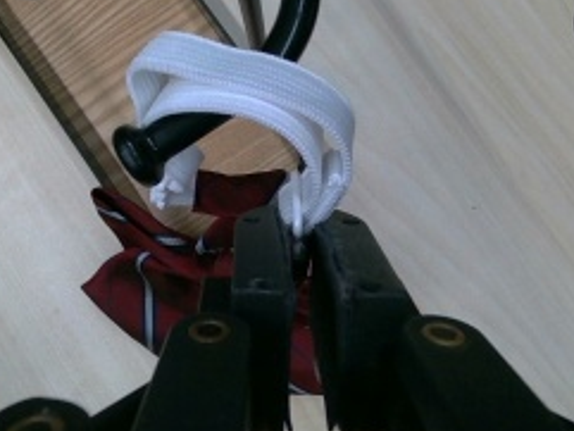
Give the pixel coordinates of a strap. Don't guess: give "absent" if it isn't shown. 253,91
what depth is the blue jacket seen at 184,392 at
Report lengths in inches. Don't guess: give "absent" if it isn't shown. absent
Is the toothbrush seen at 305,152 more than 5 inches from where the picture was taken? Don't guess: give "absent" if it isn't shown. absent
